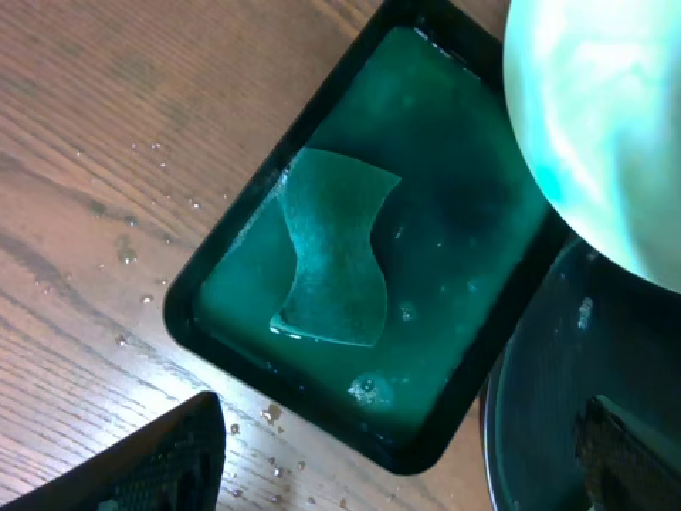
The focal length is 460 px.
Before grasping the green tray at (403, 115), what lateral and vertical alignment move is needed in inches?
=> Right 0.1 inches, then up 0.7 inches.
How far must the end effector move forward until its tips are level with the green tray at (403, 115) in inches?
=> 10.6 inches.
